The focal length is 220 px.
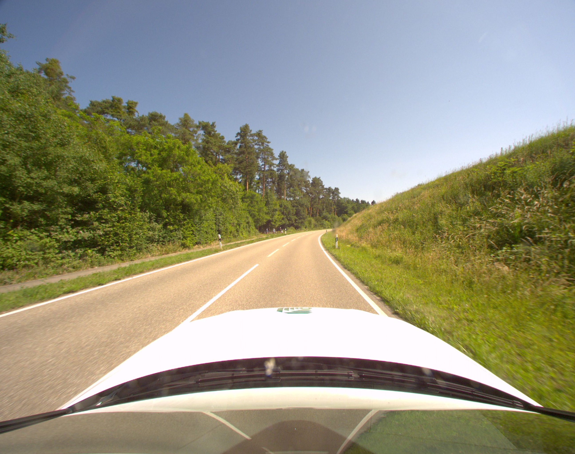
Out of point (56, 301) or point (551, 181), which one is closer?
point (56, 301)

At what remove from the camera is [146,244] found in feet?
43.6

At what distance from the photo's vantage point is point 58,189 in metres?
8.64

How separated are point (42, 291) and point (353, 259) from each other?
30.2 ft

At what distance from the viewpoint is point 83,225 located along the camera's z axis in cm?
1014

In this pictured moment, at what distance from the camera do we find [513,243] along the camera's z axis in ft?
16.6

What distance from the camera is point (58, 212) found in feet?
29.5

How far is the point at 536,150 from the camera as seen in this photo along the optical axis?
879 cm

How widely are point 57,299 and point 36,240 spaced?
20.9 feet

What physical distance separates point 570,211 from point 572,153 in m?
2.18

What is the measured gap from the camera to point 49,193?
29.2ft

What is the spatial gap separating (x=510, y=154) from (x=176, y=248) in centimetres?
2023

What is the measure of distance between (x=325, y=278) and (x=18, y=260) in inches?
431

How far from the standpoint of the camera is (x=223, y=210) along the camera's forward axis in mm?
23745

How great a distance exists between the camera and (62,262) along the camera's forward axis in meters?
8.70

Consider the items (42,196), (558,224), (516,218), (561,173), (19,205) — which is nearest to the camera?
(558,224)

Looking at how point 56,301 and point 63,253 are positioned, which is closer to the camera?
point 56,301

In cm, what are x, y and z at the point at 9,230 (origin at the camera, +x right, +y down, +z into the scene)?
(-1064, 18, 811)

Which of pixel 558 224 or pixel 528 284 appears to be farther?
pixel 558 224

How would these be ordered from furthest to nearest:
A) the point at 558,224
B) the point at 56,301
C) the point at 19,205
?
the point at 19,205 → the point at 558,224 → the point at 56,301

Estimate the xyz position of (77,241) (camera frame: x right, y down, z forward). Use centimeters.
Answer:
(-996, 73, 1000)

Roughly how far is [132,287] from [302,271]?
478cm

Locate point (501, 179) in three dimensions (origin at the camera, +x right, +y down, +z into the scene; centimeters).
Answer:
(864, -190, 886)
